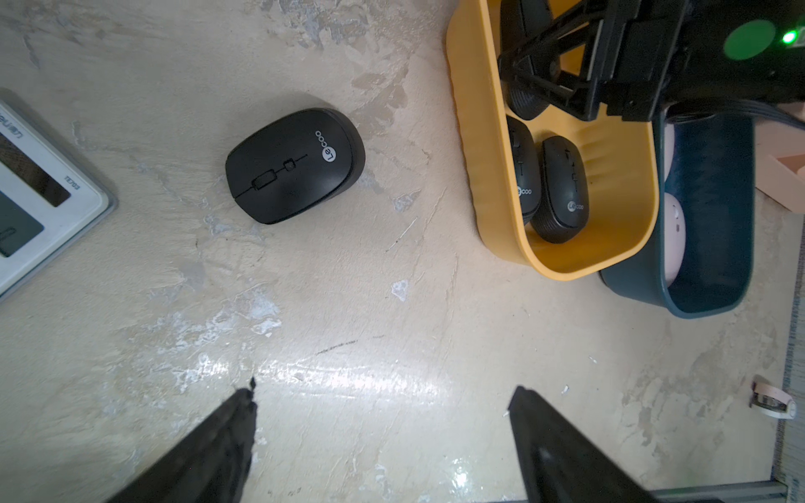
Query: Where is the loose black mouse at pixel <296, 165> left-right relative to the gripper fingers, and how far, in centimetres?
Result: Left by 6.2 cm
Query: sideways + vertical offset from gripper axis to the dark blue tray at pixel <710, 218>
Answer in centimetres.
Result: Right by 36.3 cm and down by 3.1 cm
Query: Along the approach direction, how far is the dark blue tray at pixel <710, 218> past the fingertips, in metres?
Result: Approximately 0.234 m
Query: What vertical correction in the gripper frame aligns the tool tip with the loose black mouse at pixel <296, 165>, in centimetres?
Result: Up by 4.8 cm
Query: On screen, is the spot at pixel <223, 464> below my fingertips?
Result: Yes
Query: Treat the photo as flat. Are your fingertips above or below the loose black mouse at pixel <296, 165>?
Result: Below
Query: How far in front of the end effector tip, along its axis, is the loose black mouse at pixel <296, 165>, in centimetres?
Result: Approximately 12.5 cm
